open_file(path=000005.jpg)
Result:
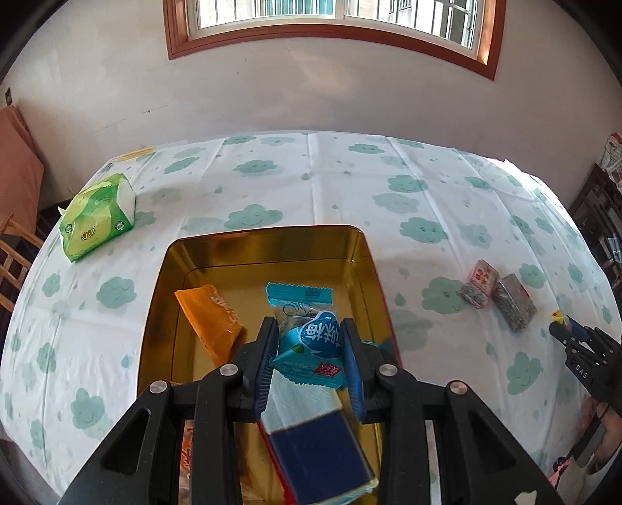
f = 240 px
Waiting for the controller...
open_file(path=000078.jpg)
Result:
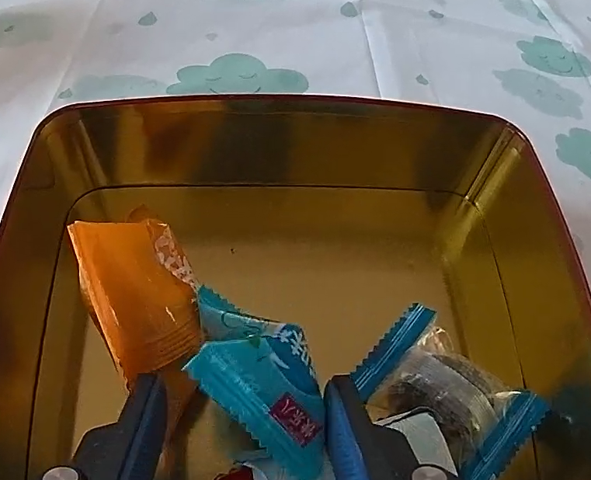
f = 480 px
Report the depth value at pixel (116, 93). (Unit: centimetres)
roughly 22.3 centimetres

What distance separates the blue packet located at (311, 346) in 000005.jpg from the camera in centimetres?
roughly 9.9 centimetres

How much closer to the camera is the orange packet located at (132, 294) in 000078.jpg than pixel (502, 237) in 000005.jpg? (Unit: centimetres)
15.4 centimetres

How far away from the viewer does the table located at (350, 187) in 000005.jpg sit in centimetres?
roughly 31.9 centimetres

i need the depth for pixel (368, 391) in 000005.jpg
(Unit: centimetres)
roughly 6.8 centimetres

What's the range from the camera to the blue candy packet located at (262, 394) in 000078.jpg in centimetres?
roughly 11.2 centimetres

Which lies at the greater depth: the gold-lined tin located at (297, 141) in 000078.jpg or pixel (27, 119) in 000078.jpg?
pixel (27, 119) in 000078.jpg

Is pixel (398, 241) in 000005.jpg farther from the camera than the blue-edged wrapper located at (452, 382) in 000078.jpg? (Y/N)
Y

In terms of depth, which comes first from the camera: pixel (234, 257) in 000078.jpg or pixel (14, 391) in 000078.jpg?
pixel (14, 391) in 000078.jpg

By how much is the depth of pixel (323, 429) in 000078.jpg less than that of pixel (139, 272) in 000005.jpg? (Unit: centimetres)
11.5 centimetres

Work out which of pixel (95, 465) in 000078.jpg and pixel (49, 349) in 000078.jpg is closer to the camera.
pixel (95, 465) in 000078.jpg

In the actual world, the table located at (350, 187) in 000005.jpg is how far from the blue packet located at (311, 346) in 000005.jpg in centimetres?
roughly 26.8 centimetres

